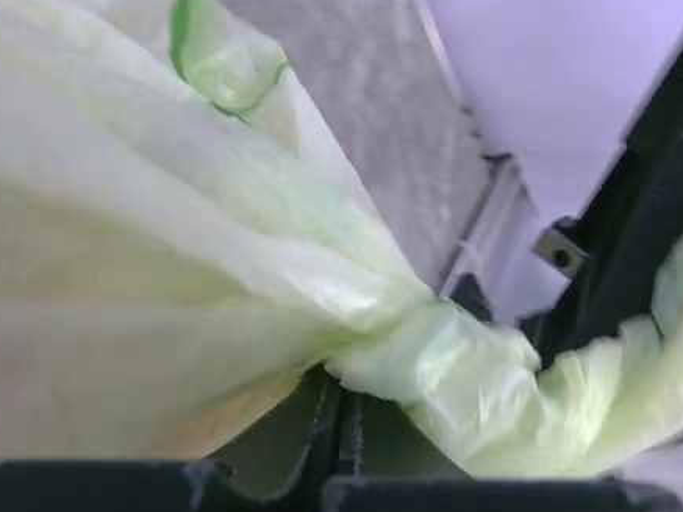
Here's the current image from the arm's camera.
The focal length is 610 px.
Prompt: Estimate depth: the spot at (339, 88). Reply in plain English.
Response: Estimated at 463 millimeters.

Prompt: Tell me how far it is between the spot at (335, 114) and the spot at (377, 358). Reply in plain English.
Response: They're about 366 millimeters apart.

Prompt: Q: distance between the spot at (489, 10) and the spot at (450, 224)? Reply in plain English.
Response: It comes to 219 millimeters.

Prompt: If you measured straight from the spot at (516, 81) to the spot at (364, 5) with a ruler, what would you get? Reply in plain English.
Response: Straight line: 222 millimeters.

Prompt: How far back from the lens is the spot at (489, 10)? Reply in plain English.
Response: That's 610 millimeters.

